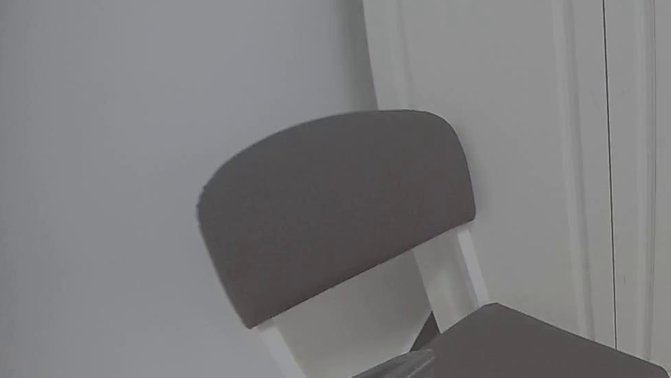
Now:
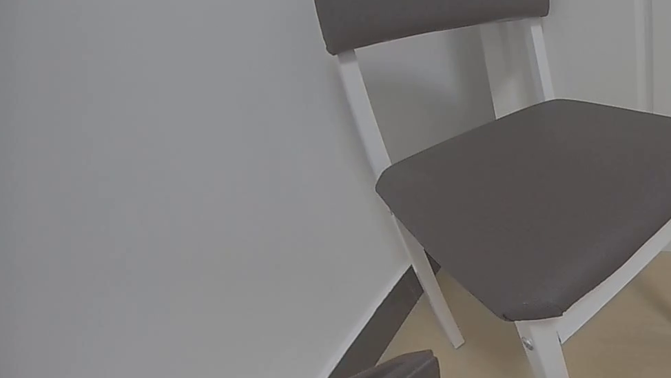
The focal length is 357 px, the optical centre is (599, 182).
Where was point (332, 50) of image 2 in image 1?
[248, 323]
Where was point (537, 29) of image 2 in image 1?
[464, 233]
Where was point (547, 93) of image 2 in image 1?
[480, 295]
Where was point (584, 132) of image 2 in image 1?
[522, 376]
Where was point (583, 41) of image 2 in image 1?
[517, 238]
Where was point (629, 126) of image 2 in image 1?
[567, 364]
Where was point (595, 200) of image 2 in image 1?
out of view
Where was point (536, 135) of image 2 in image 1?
out of view
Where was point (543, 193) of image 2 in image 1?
out of view
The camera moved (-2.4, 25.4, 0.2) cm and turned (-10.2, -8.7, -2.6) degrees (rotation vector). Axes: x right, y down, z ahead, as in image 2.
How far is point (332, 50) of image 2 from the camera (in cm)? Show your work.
Match in image 1: (248, 323)
Lens distortion: too large to triangulate
Depth: about 38.0 cm
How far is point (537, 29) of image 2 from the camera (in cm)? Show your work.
Match in image 1: (464, 233)
Lens distortion: too large to triangulate
Depth: about 63.1 cm
